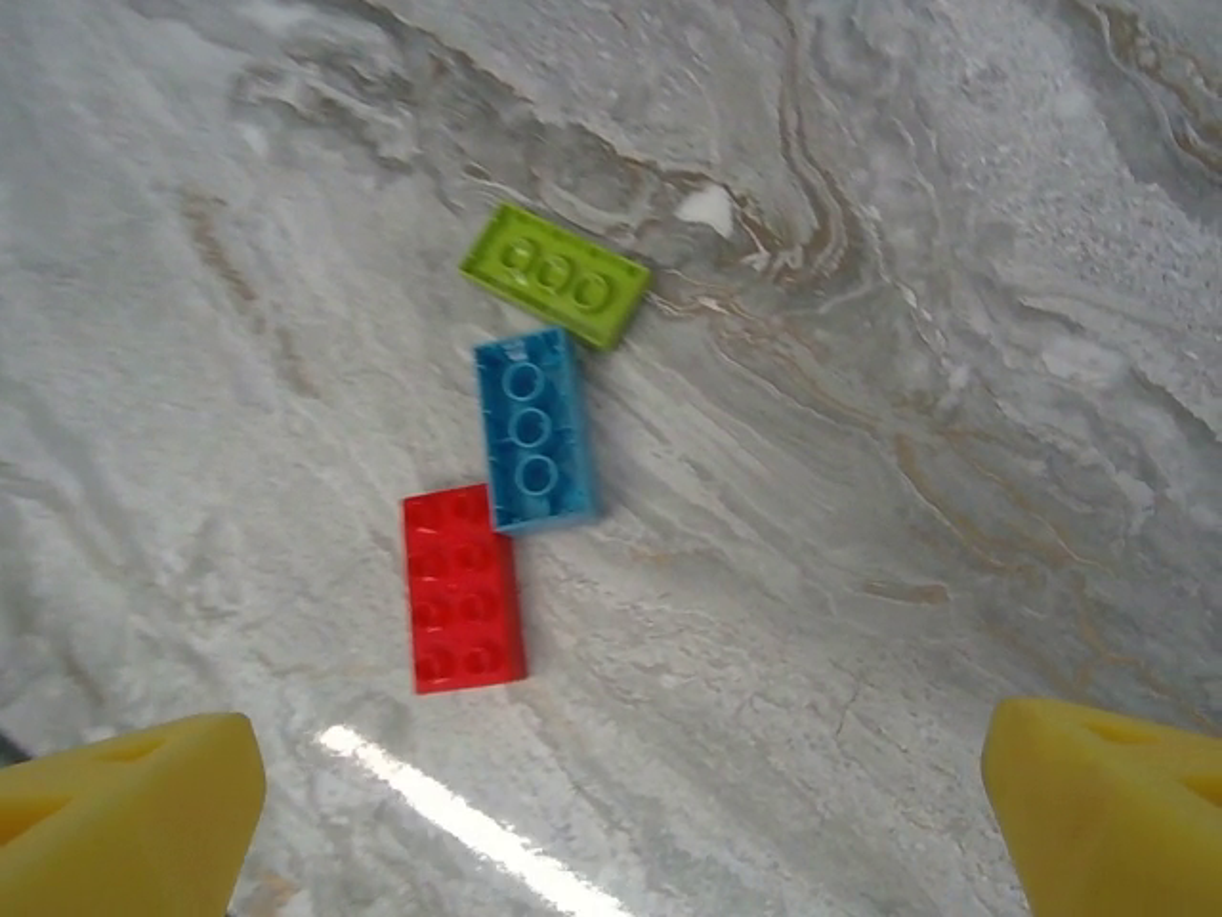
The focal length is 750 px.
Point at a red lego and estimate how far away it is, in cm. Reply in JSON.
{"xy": [461, 564], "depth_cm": 23.7}
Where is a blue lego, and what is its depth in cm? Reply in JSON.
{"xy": [541, 463], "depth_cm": 24.2}
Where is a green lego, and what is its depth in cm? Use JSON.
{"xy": [545, 268], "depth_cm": 26.7}
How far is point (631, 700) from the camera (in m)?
0.238
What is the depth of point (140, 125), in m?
0.333
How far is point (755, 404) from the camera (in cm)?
25.1
